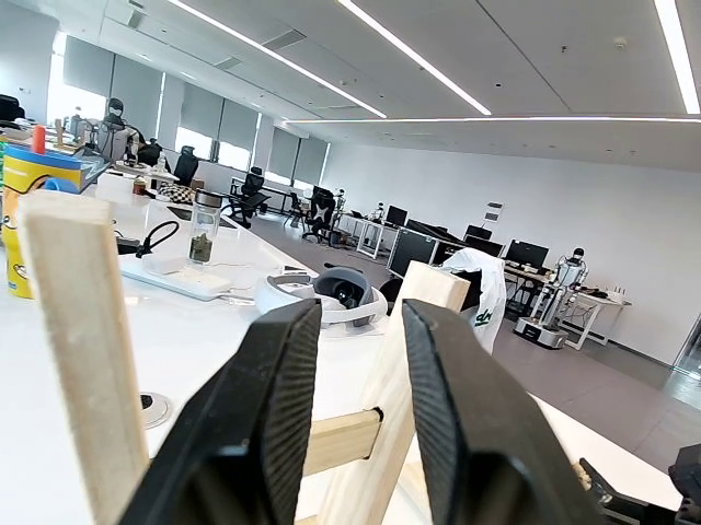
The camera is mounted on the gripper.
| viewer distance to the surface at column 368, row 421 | 18.5 cm. |
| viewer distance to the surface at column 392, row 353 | 19.6 cm. |
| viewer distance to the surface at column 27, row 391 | 32.0 cm. |
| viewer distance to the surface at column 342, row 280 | 80.8 cm. |
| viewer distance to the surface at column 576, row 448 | 49.9 cm. |
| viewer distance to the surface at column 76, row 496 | 24.0 cm. |
